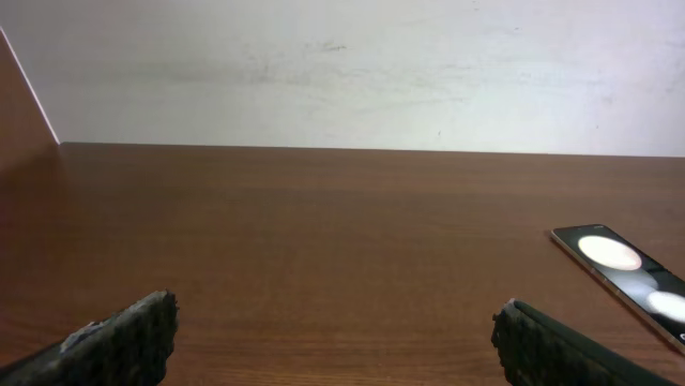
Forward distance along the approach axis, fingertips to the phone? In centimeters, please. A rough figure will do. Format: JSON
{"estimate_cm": 19}
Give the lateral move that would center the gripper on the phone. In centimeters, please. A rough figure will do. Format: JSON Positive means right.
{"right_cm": 29}
